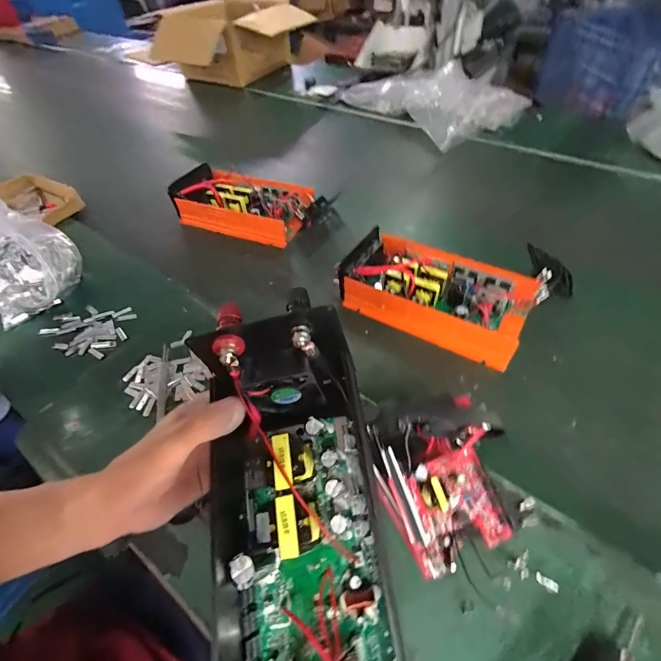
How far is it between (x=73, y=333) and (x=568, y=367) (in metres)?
0.757

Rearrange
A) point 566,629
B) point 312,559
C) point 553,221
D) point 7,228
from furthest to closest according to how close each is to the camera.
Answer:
point 553,221, point 7,228, point 566,629, point 312,559

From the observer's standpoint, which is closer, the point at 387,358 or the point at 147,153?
the point at 387,358

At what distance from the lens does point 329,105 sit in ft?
3.741

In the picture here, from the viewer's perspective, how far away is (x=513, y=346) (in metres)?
0.470

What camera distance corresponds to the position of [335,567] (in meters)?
0.231

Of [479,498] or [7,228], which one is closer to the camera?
[479,498]

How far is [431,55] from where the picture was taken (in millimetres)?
1037

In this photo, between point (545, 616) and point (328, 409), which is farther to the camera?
point (545, 616)

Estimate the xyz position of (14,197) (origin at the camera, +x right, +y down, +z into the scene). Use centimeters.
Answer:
(-71.2, -30.0, 80.9)

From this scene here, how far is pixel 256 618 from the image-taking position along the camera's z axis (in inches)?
8.95

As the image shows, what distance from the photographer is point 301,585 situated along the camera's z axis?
0.758 feet

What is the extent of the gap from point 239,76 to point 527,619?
156.3 cm

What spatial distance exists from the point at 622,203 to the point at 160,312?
1.216 m

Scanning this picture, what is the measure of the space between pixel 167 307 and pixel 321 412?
416mm

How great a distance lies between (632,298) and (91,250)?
95.5 cm

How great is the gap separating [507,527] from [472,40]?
4.913 ft

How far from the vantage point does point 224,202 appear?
74.5 centimetres

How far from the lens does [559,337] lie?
1.797ft

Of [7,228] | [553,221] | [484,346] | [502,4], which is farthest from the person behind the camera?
[502,4]

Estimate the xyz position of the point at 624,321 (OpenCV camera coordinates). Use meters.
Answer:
(0.418, -0.013, 0.510)

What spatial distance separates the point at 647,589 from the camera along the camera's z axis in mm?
325

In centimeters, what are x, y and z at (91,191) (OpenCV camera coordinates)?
(-106.4, -62.0, 160.0)
